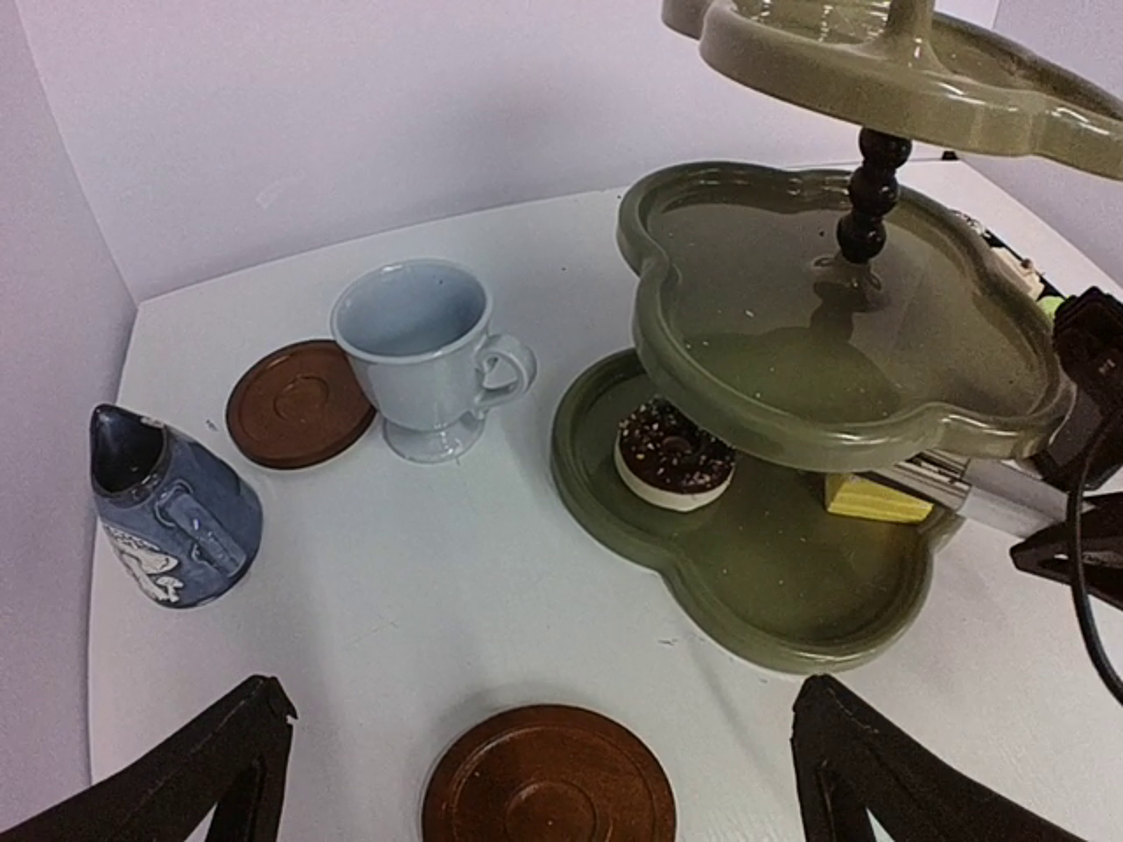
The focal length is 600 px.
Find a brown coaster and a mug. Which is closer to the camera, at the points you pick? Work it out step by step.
Brown coaster: pixel (544, 772), depth ~ 23.0 cm
Mug: pixel (411, 320), depth ~ 34.5 cm
Depths: 23.0 < 34.5
Answer: brown coaster
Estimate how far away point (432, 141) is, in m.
0.506
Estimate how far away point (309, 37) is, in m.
0.396
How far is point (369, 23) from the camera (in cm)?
40.6
